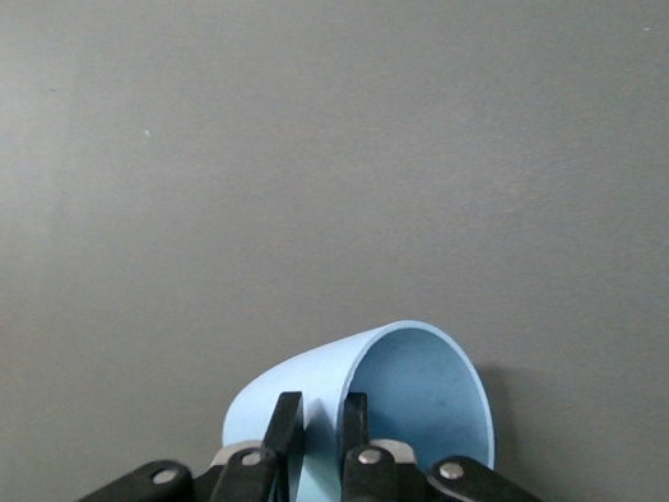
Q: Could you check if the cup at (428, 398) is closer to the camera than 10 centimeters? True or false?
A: false
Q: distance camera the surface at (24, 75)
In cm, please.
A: Roughly 55.0 centimeters from the viewpoint.
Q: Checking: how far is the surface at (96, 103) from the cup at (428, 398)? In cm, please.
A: I get 40.1 centimeters.
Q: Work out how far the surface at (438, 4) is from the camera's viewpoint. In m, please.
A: Close to 0.249 meters.
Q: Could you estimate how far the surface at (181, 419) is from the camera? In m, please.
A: Approximately 0.323 meters.
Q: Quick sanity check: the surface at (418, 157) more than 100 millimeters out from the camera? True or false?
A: true
